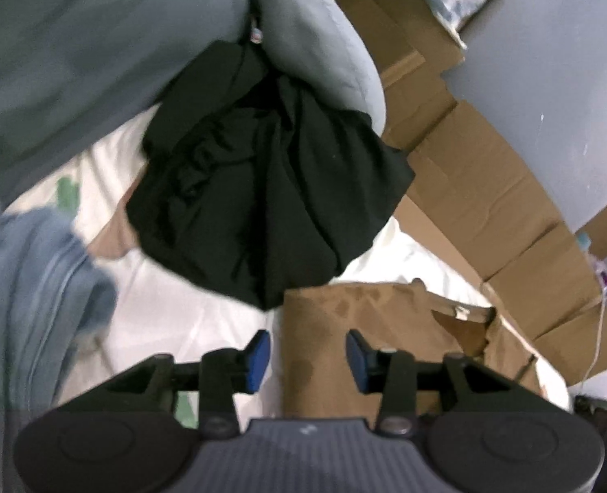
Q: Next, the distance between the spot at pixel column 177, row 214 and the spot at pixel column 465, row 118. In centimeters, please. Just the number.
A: 48.5
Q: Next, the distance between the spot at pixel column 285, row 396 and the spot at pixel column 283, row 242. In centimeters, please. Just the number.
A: 12.2
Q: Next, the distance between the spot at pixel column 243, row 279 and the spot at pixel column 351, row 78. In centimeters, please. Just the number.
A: 22.2
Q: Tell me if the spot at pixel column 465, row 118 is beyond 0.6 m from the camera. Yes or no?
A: no
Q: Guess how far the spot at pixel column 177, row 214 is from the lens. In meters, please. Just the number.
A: 0.224
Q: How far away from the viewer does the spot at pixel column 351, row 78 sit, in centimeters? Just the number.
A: 26.6
